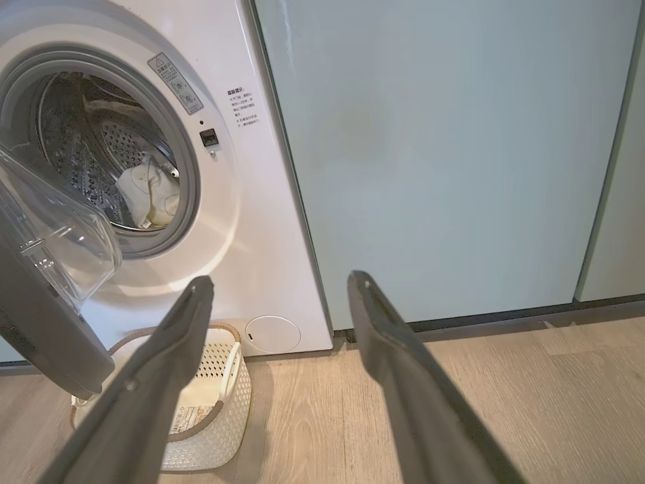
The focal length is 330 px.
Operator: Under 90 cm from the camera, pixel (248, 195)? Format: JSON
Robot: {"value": true}
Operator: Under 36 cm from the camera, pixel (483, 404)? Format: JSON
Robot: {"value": false}
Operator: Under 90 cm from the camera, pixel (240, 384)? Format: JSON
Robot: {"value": true}
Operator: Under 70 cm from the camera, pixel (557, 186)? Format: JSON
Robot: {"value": true}
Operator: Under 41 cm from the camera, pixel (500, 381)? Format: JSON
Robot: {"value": false}
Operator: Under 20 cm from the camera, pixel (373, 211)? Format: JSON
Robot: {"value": false}
